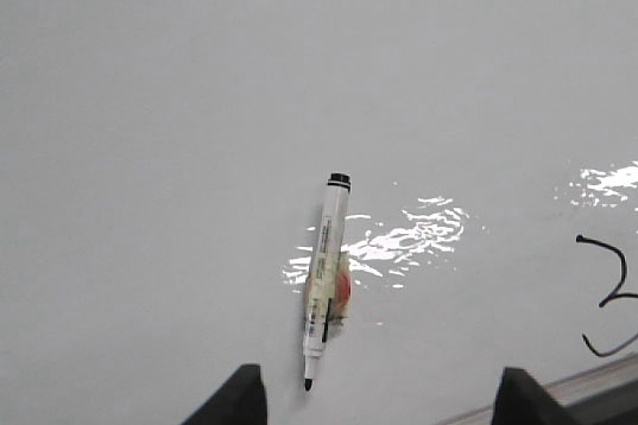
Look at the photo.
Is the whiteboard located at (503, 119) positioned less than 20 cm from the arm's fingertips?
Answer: no
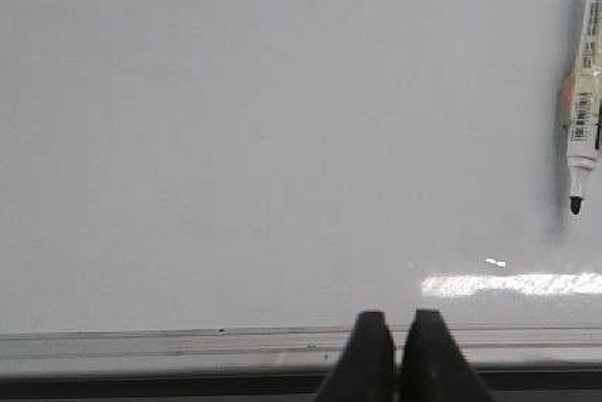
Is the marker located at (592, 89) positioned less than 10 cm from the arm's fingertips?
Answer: no
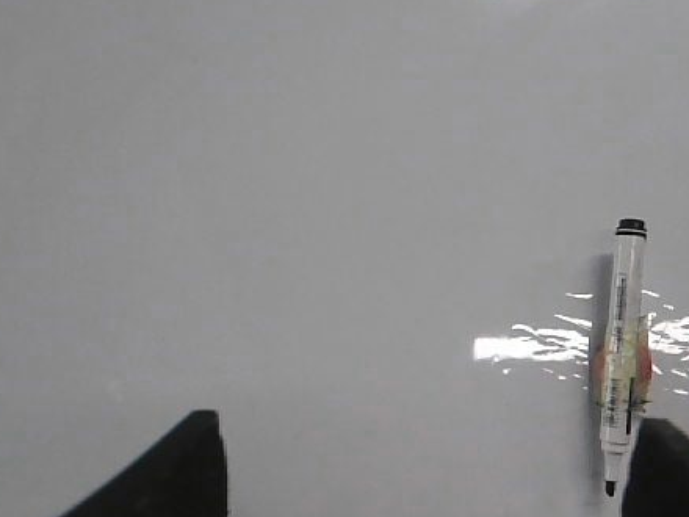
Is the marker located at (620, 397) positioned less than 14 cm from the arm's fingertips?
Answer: no
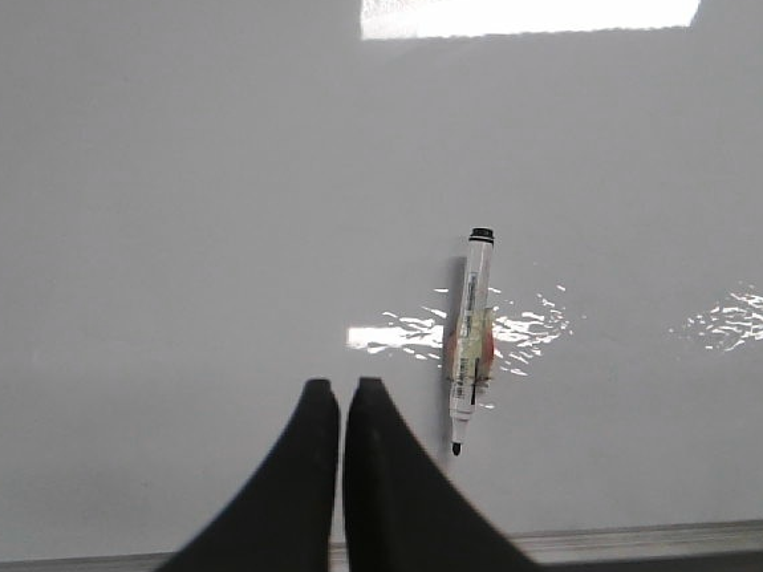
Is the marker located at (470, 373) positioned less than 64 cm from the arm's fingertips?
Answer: yes
